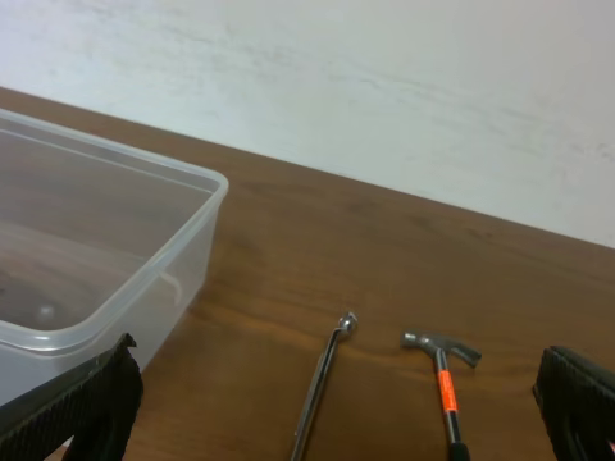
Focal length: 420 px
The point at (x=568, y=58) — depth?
0.491 m
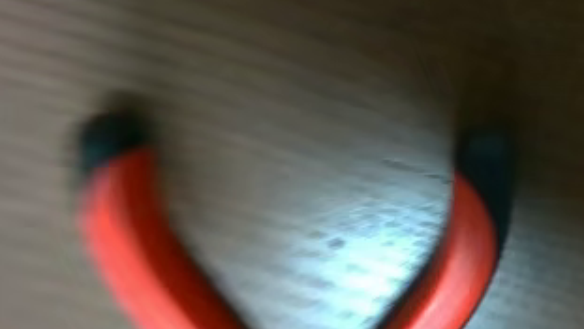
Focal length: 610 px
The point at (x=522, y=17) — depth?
0.109 m
